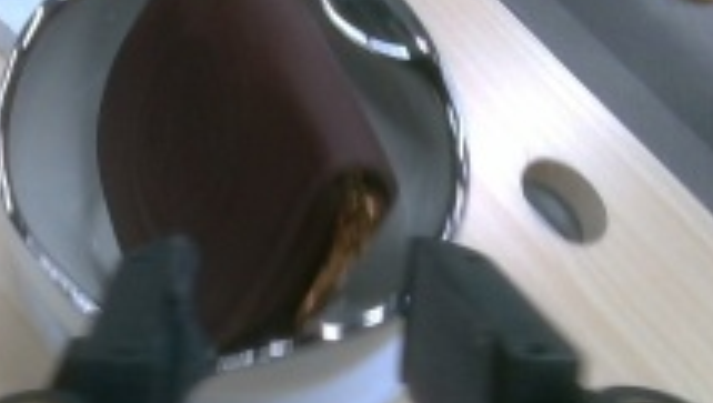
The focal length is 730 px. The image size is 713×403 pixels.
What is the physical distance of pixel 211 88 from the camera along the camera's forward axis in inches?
6.74

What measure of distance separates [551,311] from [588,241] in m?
0.053

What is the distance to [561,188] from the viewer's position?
1.272ft

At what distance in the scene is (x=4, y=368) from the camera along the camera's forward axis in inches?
8.38

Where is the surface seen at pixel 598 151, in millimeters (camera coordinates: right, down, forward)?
(125, -25, 412)

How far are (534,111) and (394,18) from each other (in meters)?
0.230

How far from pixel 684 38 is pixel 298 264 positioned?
179.9 cm

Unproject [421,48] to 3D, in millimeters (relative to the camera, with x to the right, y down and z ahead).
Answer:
(15, -38, 190)

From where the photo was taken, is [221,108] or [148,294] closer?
[148,294]

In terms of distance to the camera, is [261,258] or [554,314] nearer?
[261,258]

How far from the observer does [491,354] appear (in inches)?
3.06

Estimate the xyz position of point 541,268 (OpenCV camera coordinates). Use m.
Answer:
(0.082, 0.031, 0.348)

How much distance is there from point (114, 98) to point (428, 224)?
0.092 meters

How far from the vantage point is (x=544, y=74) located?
425mm

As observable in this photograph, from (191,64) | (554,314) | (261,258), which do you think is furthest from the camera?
(554,314)

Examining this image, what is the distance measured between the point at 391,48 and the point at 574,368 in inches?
4.93

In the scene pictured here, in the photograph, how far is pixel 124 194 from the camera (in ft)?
0.625

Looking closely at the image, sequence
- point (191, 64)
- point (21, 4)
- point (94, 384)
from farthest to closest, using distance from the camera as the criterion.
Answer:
point (21, 4), point (191, 64), point (94, 384)

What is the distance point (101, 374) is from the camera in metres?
0.068

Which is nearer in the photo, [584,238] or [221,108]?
[221,108]

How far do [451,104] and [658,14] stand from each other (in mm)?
1739

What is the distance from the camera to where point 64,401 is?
6.5 centimetres

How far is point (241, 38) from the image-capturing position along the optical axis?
0.167m
